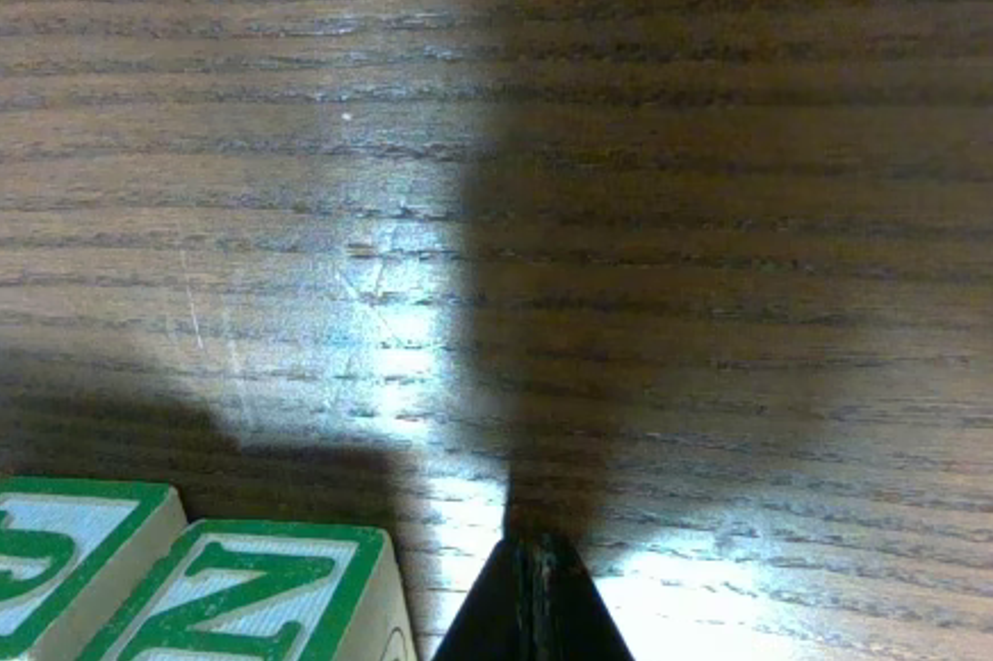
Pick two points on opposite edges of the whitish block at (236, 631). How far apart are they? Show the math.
True span ≈ 3.6 cm
Opposite edges: (104, 629), (409, 634)
Apparent span = sqrt((409 - 104)^2 + (634 - 629)^2) = 305 px
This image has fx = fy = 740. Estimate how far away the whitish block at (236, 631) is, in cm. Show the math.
Distance = focal length * true span / apparent span = 740 * 3.6 / 305 = 8.7 cm
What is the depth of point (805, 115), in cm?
6.7
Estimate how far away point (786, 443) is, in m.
0.082
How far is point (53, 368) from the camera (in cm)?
9.3
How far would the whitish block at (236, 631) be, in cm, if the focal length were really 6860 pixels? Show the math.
Distance = focal length * true span / apparent span = 6860 * 3.6 / 305 = 81.0 cm
